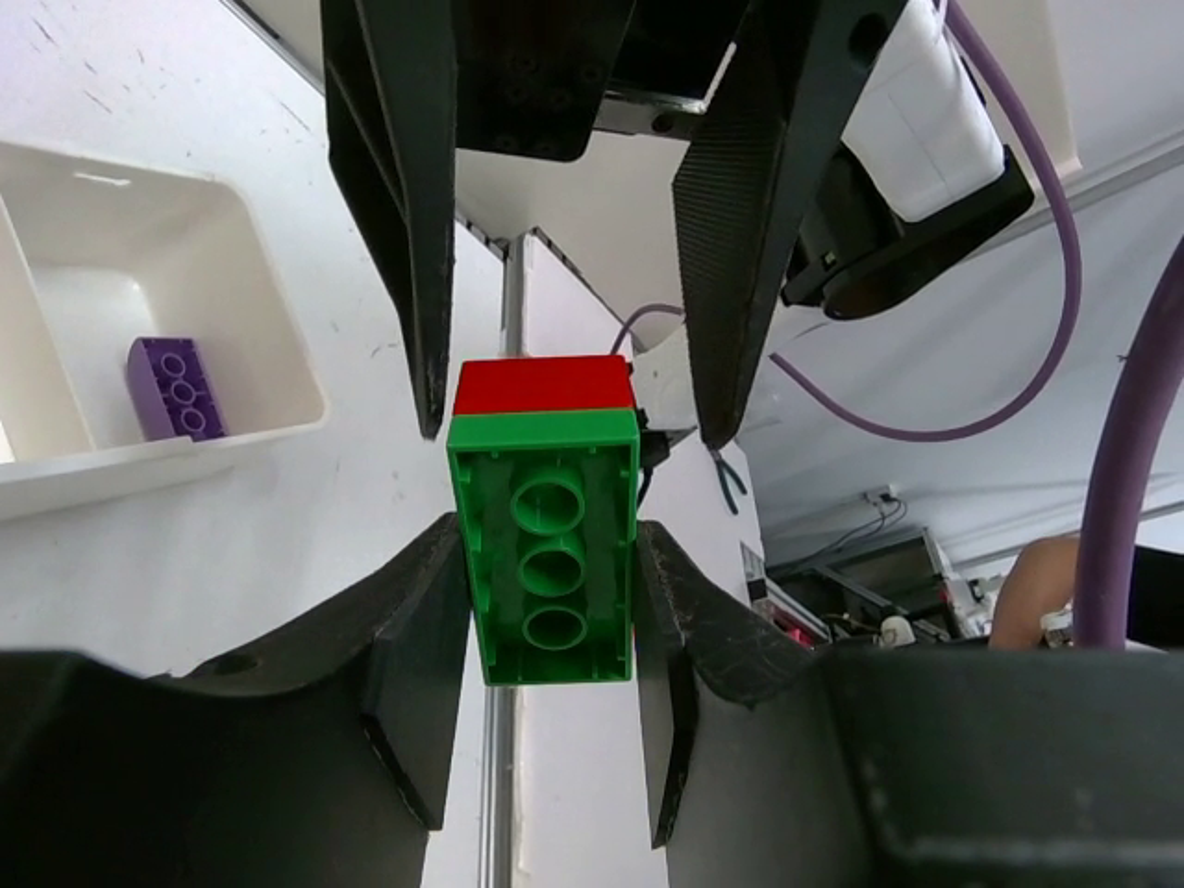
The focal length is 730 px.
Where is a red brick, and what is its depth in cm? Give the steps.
Pixel: (542, 385)
Endpoints: (458, 387), (630, 380)
Apparent size = sqrt((630 - 458)**2 + (387 - 380)**2) = 172 px
Actual size ~ 3.2 cm
Distance = focal length * actual size / apparent size = 730 * 3.2 / 172 = 13.6 cm
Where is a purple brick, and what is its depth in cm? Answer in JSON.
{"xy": [180, 389], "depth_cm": 39.4}
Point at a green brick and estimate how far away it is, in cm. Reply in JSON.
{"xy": [550, 555], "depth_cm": 14.0}
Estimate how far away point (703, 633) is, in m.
0.085
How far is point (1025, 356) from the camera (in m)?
1.203
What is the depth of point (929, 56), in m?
0.289
